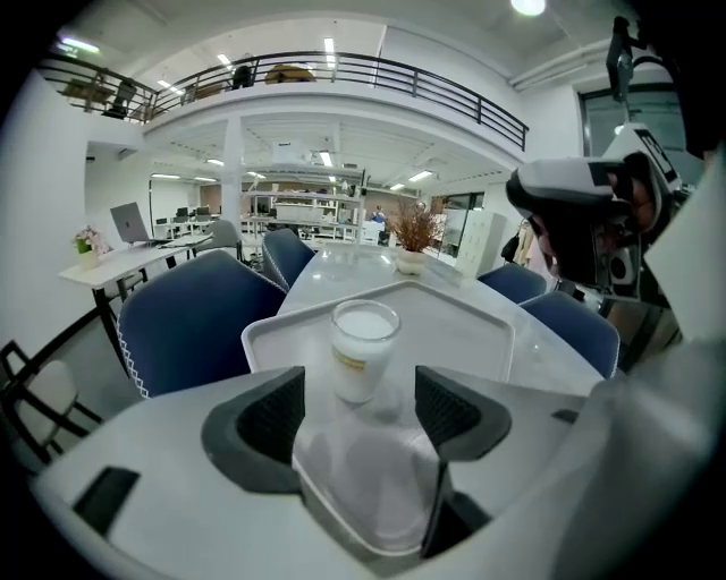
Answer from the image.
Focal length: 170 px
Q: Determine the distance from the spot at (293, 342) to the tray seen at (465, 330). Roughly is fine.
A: ~0.3 m
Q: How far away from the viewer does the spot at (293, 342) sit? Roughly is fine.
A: Around 0.2 m.
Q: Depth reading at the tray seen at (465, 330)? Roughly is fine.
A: That's 0.3 m.
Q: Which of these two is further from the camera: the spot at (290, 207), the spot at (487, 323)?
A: The spot at (290, 207) lies farther out.
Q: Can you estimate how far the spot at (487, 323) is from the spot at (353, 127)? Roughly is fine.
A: Approximately 3.7 m.
